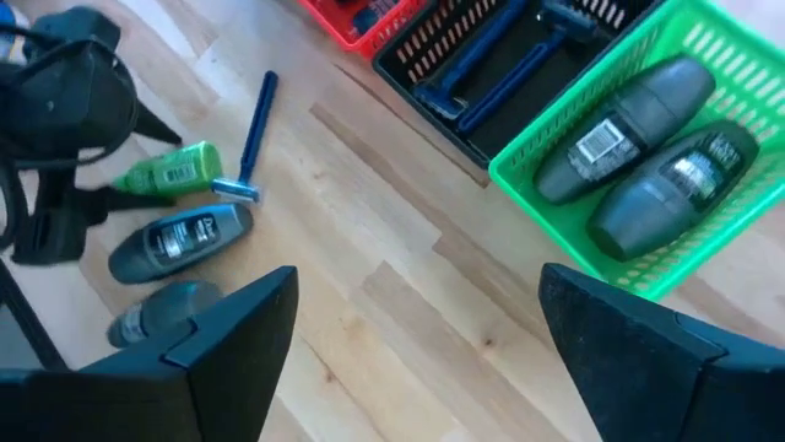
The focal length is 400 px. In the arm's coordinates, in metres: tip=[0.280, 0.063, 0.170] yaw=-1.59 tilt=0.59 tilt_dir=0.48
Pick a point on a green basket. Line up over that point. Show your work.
Green basket: at (691, 28)
Where the gripper would land: (485, 283)
Error right in the picture ≈ 0.125 m
Error up in the picture ≈ 0.147 m
Picture right, in the arm's axes = (cos(yaw), sin(yaw)) = (cos(-1.59), sin(-1.59)) = (-0.019, -1.000)
Picture up, in the arm's axes = (-sin(yaw), cos(yaw)) = (1.000, -0.019)
Move = error right * picture right + error up * picture up = 0.125 * (-0.019, -1.000) + 0.147 * (1.000, -0.019) = (0.145, -0.128) m
Goal = tip + move = (0.280, 0.063) + (0.145, -0.128) = (0.425, -0.065) m
Length of the move = sqrt(0.145^2 + (-0.128)^2) = 0.193 m
Lined up already (within 0.02 m)? 0.193 >= 0.02, so no
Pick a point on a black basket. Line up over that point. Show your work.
Black basket: at (426, 42)
Where the gripper would land: (485, 283)
Error right in the picture ≈ -0.033 m
Error up in the picture ≈ 0.169 m
Picture right, in the arm's axes = (cos(yaw), sin(yaw)) = (cos(-1.59), sin(-1.59)) = (-0.019, -1.000)
Picture up, in the arm's axes = (-sin(yaw), cos(yaw)) = (1.000, -0.019)
Move = error right * picture right + error up * picture up = -0.033 * (-0.019, -1.000) + 0.169 * (1.000, -0.019) = (0.170, 0.030) m
Goal = tip + move = (0.280, 0.063) + (0.170, 0.030) = (0.450, 0.093) m
Length of the move = sqrt(0.170^2 + 0.030^2) = 0.173 m
Lined up already (within 0.02 m)? 0.173 >= 0.02, so no
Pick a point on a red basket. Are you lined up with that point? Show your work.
Red basket: at (390, 23)
Where the gripper would land: (485, 283)
Error right in the picture ≈ -0.053 m
Error up in the picture ≈ 0.175 m
Picture right, in the arm's axes = (cos(yaw), sin(yaw)) = (cos(-1.59), sin(-1.59)) = (-0.019, -1.000)
Picture up, in the arm's axes = (-sin(yaw), cos(yaw)) = (1.000, -0.019)
Move = error right * picture right + error up * picture up = -0.053 * (-0.019, -1.000) + 0.175 * (1.000, -0.019) = (0.176, 0.050) m
Goal = tip + move = (0.280, 0.063) + (0.176, 0.050) = (0.456, 0.113) m
Length of the move = sqrt(0.176^2 + 0.050^2) = 0.183 m
Lined up (within 0.02 m)? 0.183 >= 0.02, so no
